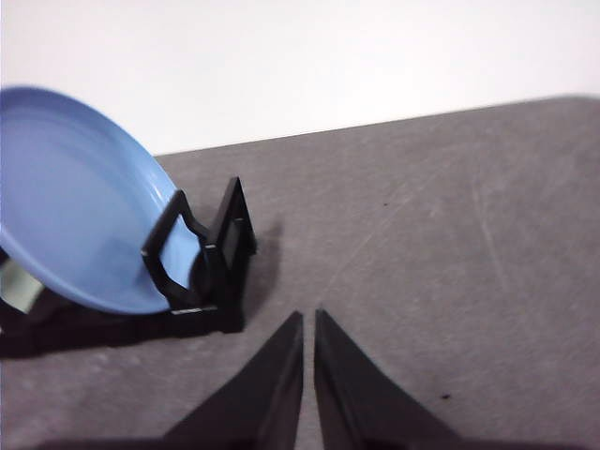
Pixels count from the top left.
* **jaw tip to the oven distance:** Not in the image.
* **gripper lateral delta to the blue plate at [80, 201]:** Left by 18.0 cm.
